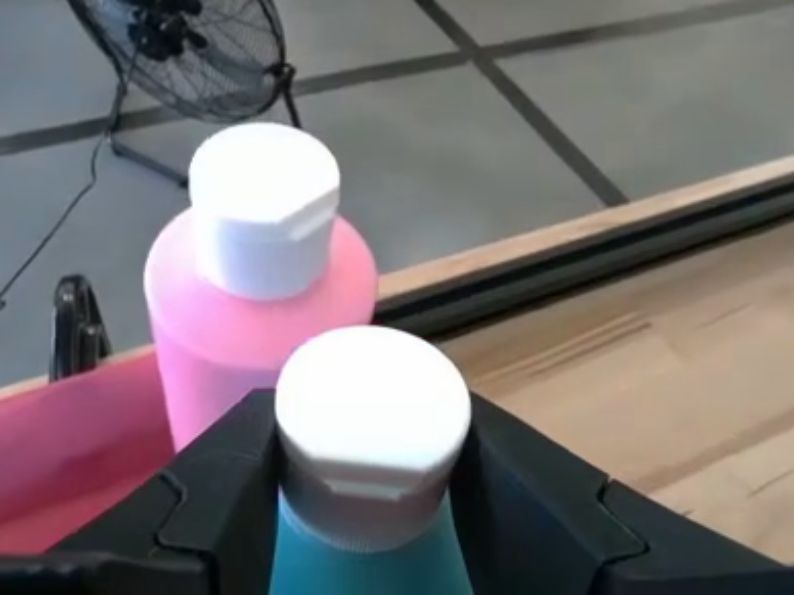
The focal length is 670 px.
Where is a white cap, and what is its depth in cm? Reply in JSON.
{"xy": [262, 168], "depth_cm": 11.9}
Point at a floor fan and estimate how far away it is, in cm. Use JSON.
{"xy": [172, 7], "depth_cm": 134.5}
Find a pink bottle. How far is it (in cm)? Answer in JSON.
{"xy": [258, 272], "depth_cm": 12.2}
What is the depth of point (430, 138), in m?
1.756
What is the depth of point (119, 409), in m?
0.221
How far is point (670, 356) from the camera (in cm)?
30.6
